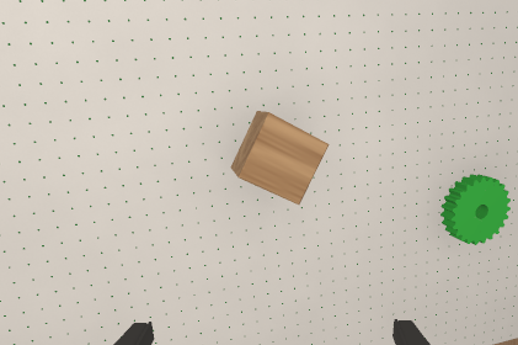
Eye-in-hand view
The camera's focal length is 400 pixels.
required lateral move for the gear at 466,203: right
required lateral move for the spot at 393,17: right
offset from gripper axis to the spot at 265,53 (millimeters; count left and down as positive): +9, -76
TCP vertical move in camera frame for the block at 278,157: up
